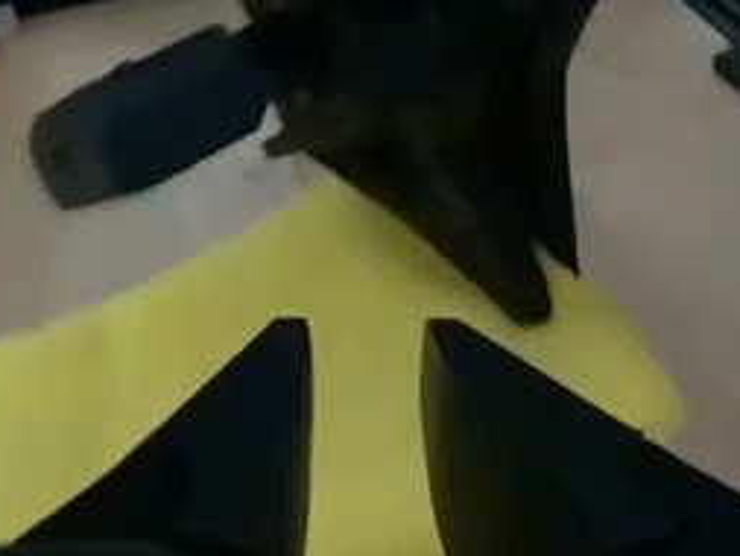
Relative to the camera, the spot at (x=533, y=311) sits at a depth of 23.6 centimeters.
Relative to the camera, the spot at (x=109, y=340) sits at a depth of 26.9 centimeters.
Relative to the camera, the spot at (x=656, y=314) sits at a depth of 29.7 centimeters.
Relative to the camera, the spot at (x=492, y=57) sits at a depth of 22.0 centimeters.
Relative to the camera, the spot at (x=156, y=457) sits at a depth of 7.1 centimeters.
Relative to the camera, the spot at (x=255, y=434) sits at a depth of 7.5 centimeters.
